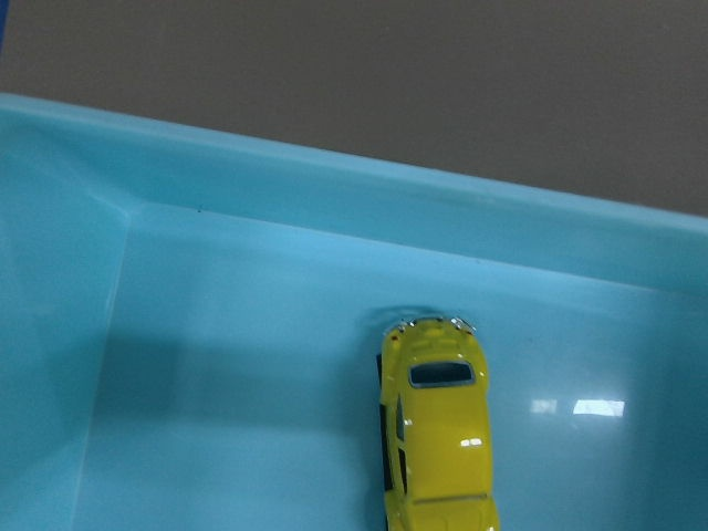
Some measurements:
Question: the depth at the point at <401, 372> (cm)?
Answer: About 22.0cm.

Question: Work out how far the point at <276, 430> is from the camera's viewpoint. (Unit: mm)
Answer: Its depth is about 242mm.

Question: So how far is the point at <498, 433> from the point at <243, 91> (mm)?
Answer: It's about 207mm.

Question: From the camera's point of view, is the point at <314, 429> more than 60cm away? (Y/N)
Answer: N

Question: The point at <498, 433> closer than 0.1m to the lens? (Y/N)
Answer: N

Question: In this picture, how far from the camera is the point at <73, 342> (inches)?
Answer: That's 9.0in.

